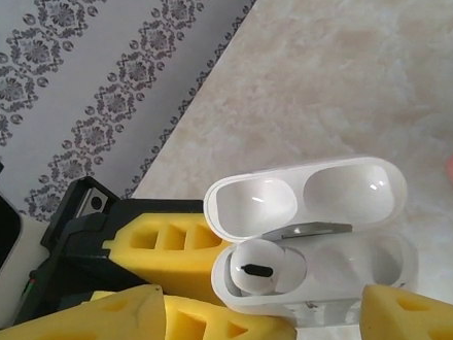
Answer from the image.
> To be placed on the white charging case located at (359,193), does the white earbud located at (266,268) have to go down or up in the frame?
up
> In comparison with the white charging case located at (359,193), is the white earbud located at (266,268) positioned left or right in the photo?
left
